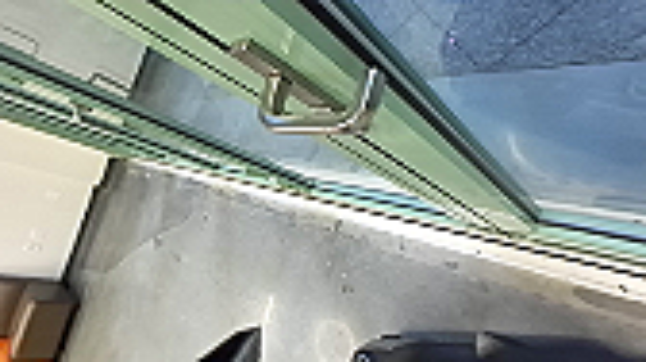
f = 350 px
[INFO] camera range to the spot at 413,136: 0.43 metres.
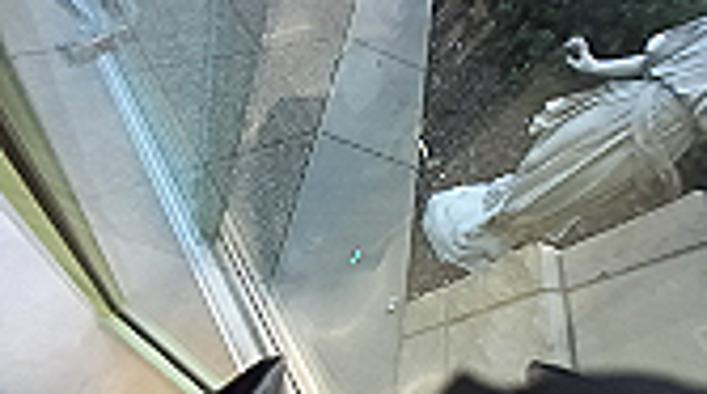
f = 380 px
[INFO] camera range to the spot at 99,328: 1.12 metres.
